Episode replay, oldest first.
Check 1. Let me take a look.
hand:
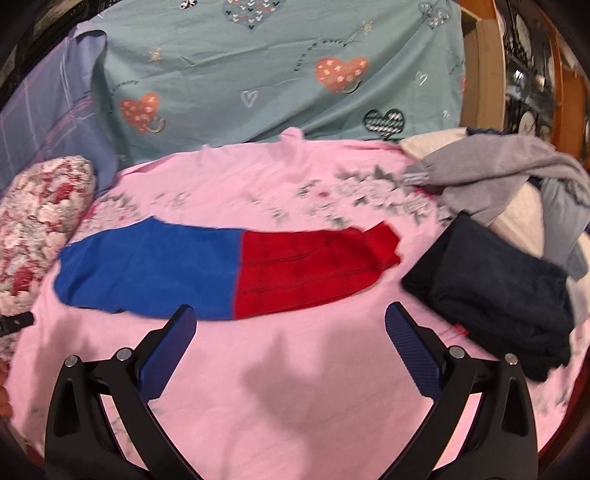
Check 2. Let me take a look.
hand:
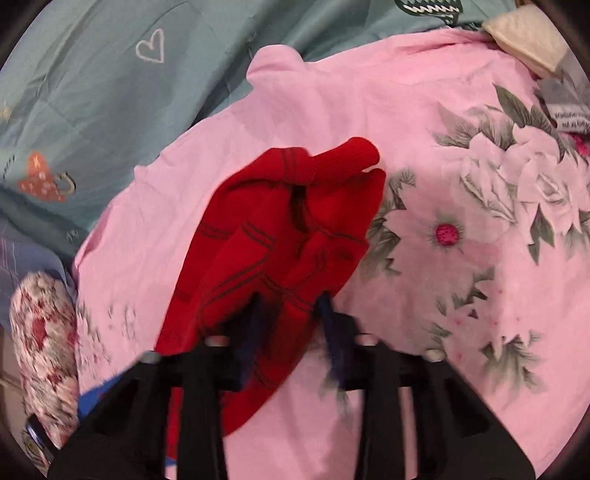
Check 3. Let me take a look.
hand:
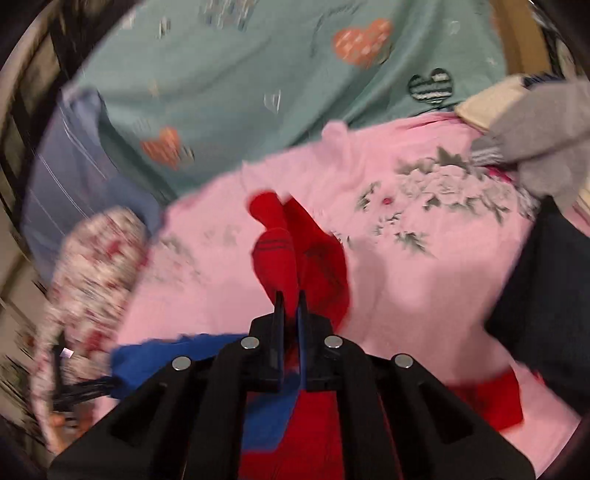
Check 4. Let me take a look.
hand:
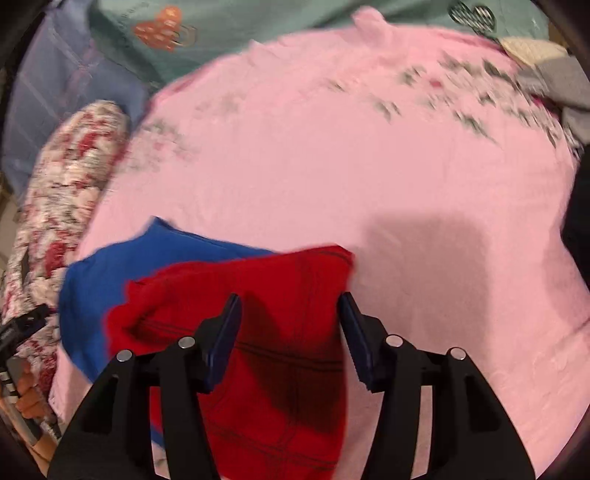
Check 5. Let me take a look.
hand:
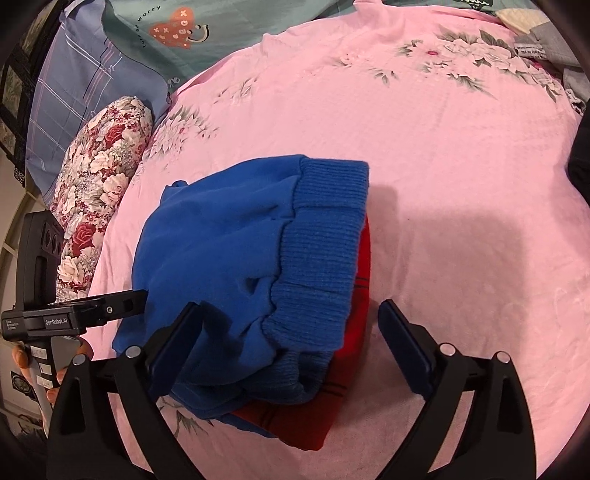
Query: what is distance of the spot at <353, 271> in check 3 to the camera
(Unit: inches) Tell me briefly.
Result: Roughly 11.6 inches from the viewpoint.
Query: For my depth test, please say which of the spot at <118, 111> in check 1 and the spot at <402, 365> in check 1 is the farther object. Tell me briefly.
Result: The spot at <118, 111> in check 1 sits farther back.
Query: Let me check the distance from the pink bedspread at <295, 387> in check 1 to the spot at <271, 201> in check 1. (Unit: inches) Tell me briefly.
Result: It comes to 13.1 inches.
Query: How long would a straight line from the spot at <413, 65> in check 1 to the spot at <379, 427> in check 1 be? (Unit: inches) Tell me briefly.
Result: 34.2 inches or so.
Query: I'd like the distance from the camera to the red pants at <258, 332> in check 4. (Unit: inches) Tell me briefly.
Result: Somewhere near 4.7 inches.
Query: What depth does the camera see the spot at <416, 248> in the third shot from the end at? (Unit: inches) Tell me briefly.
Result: Depth: 10.5 inches.
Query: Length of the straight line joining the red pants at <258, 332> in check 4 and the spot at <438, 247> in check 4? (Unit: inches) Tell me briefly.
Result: I get 5.2 inches.
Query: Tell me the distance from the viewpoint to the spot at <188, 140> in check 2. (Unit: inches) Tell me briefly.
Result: Looks like 10.0 inches.
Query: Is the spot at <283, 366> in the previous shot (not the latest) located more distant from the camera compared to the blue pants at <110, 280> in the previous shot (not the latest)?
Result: No
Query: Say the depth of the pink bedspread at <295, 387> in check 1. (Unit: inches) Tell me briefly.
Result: Depth: 7.4 inches.
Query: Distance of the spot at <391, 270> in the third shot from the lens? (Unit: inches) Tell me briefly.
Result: Roughly 10.4 inches from the viewpoint.
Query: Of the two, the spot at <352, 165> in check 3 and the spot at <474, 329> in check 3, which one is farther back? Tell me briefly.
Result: The spot at <352, 165> in check 3.
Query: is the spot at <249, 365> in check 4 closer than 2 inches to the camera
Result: No
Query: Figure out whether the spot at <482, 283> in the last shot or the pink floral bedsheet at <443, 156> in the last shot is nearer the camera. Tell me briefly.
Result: The spot at <482, 283> in the last shot, by the look of it.
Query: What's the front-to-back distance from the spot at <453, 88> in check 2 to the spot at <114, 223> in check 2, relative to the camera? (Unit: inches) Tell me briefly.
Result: That's about 7.0 inches.
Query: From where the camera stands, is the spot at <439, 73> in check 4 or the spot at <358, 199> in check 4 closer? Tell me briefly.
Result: The spot at <358, 199> in check 4 is closer.
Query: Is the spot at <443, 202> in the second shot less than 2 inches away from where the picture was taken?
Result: No
